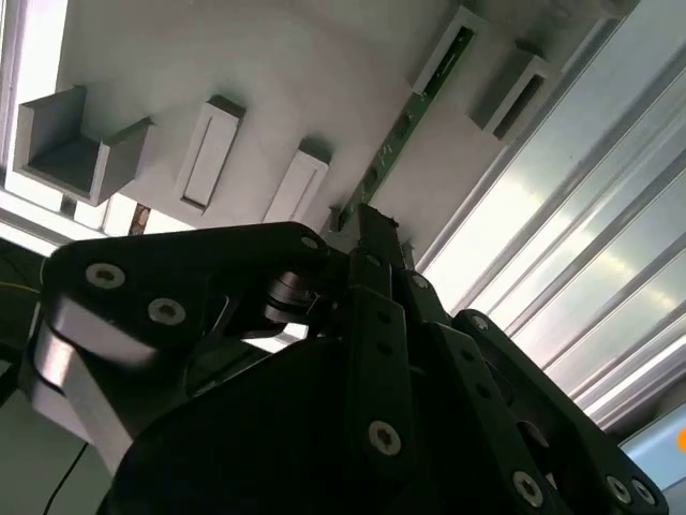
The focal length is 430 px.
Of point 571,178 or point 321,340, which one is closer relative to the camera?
point 321,340

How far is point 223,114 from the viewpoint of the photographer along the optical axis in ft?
0.645

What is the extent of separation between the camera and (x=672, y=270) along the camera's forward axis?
9.83 inches

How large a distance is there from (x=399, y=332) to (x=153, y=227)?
203 mm

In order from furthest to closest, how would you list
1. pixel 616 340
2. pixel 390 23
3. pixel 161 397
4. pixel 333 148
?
pixel 616 340
pixel 333 148
pixel 390 23
pixel 161 397

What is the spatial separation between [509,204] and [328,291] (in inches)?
6.11

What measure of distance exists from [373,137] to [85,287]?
164mm

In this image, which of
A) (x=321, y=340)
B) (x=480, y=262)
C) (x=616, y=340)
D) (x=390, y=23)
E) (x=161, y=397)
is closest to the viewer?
(x=161, y=397)

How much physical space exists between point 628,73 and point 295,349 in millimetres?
208

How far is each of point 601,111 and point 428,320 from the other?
0.165 meters

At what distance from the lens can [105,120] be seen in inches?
8.35

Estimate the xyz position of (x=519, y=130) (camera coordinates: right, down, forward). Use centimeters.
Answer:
(7.7, -5.3, 18.2)

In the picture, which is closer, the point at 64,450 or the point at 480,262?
the point at 480,262

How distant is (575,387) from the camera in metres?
0.305

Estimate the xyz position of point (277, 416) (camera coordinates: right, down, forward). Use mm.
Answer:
(-11, 27, 69)

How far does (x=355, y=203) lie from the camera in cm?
21.8

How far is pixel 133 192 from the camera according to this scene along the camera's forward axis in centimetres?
23.2

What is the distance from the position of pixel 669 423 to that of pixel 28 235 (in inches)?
16.80

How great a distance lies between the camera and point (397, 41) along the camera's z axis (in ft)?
0.614

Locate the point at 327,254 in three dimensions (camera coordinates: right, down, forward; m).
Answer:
(-0.004, 0.000, 0.123)

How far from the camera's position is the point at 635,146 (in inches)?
8.40

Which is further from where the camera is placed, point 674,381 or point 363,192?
point 674,381

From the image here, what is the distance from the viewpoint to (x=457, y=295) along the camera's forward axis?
10.52 inches
